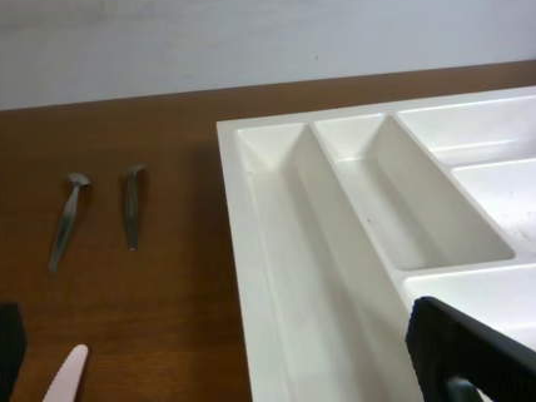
Which is closer to your fingertips, the white tray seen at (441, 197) or the shiny utensil handle seen at (69, 214)?
The white tray
